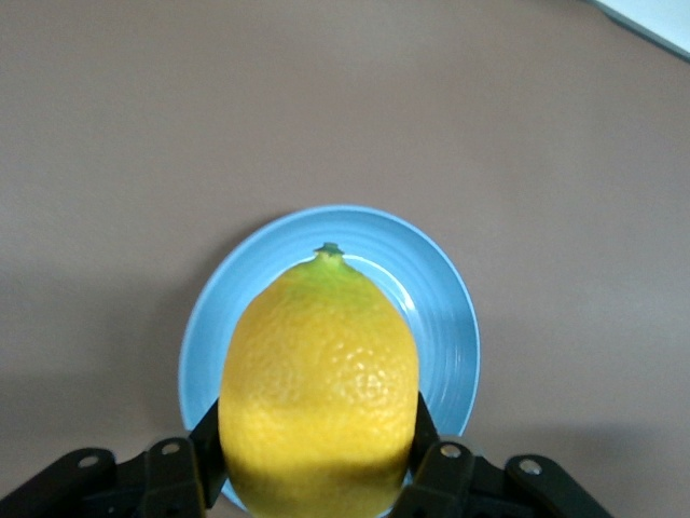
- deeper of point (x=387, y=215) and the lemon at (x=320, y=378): point (x=387, y=215)
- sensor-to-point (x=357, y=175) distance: 0.289 meters
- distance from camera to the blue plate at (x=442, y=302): 0.294 meters
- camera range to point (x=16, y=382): 0.209 meters
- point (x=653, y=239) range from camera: 0.418 meters
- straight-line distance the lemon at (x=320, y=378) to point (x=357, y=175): 0.204 meters
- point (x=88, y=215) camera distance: 0.224 meters
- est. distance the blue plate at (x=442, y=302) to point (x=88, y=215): 0.224 meters
